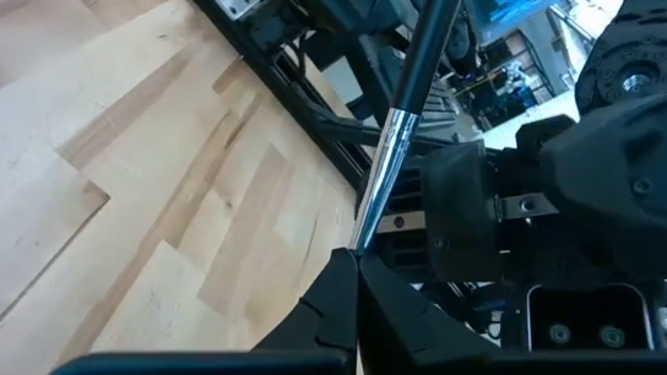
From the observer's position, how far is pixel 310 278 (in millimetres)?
401

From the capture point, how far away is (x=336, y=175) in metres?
0.551

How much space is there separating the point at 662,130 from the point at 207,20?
0.442 metres

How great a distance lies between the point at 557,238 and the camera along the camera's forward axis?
16.9 cm

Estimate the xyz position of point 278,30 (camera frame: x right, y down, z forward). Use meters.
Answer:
(-0.065, -0.185, 0.470)

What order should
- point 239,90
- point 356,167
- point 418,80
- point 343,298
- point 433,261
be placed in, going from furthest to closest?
point 356,167
point 239,90
point 433,261
point 418,80
point 343,298

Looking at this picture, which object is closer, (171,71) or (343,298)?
(343,298)

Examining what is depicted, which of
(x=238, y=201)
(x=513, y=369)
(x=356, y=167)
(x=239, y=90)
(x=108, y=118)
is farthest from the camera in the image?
(x=356, y=167)

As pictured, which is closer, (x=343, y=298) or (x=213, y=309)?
(x=343, y=298)

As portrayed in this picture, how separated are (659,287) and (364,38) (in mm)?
695

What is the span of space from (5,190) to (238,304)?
171mm

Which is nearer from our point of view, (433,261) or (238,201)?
(433,261)

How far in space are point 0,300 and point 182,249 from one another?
115 millimetres

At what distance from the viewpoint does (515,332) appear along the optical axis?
0.180m

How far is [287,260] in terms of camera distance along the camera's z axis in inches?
15.04

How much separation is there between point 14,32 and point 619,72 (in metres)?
0.367

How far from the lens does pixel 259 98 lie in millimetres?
471

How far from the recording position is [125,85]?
31.0 cm

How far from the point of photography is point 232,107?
418 millimetres

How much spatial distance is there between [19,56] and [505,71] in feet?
10.637

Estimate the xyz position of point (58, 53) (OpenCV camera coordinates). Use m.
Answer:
(-0.195, -0.095, 0.273)

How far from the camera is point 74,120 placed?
0.852ft

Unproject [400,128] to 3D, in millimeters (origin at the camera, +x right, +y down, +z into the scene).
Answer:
(18, -16, 109)
